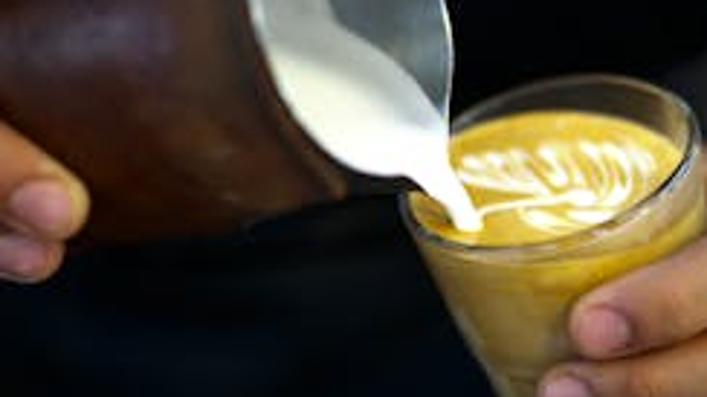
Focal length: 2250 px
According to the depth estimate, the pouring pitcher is 48.2 cm from the camera.
